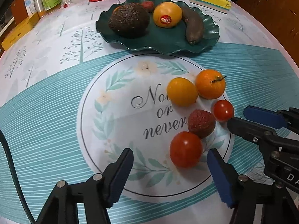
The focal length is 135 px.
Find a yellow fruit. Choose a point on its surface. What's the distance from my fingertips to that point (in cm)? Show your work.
Where the fingertips would meet: at (168, 151), depth ~ 13.1 cm
Yellow fruit: at (182, 91), depth ~ 14.2 cm
Ahead = object depth - fingertip depth = 14.2 - 13.1 = 1.1 cm
Right of the fingertips ~ 1.5 cm
Down from the fingertips ~ -6.1 cm
Distance = sqrt(ahead**2 + right**2 + down**2) = sqrt(1.1**2 + 1.5**2 + (-6.1)**2) = 6.4 cm
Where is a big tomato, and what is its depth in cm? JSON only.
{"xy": [185, 149], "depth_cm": 11.9}
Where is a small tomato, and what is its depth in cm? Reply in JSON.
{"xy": [223, 110], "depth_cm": 14.9}
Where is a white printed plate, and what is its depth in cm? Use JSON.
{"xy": [117, 121], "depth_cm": 14.5}
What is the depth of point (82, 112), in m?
0.141
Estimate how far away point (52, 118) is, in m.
0.130
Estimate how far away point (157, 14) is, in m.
0.187
